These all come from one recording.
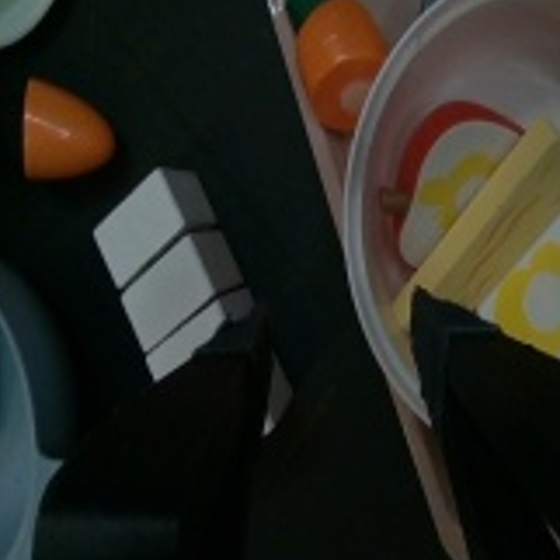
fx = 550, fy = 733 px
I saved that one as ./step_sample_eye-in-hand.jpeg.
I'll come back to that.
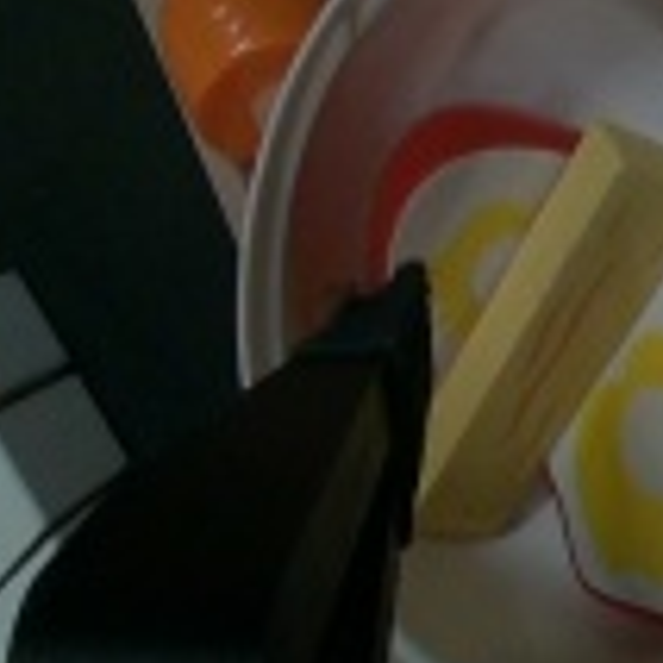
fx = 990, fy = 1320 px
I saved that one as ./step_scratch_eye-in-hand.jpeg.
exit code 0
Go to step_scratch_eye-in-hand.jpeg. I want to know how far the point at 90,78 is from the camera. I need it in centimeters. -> 26.0 cm
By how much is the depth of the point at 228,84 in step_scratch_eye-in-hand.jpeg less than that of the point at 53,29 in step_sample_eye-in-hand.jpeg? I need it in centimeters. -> 8.6 cm
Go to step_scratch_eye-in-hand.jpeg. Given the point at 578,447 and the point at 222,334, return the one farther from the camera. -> the point at 222,334
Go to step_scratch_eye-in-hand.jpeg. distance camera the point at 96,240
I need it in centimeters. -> 26.4 cm
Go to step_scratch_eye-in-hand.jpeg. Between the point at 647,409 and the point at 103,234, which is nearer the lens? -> the point at 647,409
